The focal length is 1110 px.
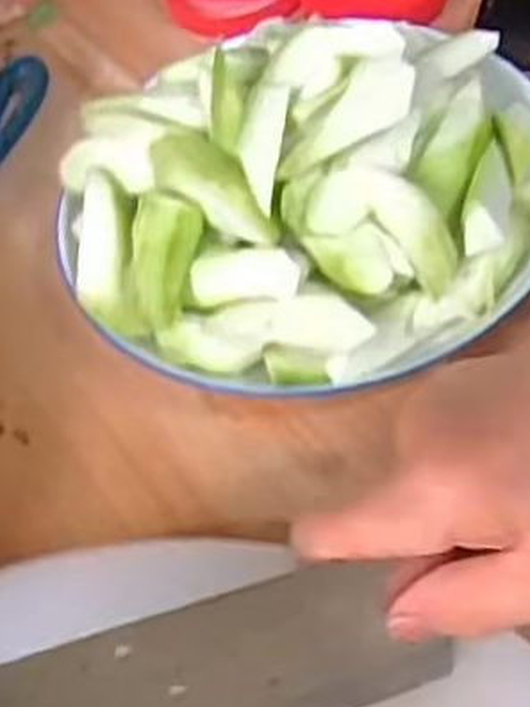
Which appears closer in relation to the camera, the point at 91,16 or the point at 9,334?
the point at 9,334

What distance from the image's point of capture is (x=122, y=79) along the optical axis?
0.66m

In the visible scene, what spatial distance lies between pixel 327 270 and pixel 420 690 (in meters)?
0.17

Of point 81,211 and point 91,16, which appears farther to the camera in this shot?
point 91,16

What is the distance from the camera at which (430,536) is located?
302 millimetres

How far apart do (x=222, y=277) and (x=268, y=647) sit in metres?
0.18

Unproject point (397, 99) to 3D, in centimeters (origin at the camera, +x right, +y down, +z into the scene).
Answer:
(5.6, -10.9, 46.3)

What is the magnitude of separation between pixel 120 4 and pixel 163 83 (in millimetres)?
201

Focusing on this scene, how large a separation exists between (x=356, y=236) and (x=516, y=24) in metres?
0.25

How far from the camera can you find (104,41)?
0.68 m

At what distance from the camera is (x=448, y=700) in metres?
0.37

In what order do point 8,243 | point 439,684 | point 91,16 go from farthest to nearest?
point 91,16, point 8,243, point 439,684

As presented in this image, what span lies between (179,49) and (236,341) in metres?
0.27

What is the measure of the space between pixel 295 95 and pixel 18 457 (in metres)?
0.20

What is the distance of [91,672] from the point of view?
314 mm

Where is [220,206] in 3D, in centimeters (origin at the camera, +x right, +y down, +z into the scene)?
(-1.9, -6.3, 47.4)

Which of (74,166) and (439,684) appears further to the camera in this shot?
(74,166)

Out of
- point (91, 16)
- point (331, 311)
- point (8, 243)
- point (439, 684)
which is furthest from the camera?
point (91, 16)

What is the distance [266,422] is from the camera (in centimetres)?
49.0

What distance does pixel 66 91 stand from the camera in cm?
64.9

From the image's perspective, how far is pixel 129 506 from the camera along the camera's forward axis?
0.48 metres

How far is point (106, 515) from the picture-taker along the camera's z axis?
0.48 meters

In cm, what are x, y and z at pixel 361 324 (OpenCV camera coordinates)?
(3.9, -1.2, 44.7)
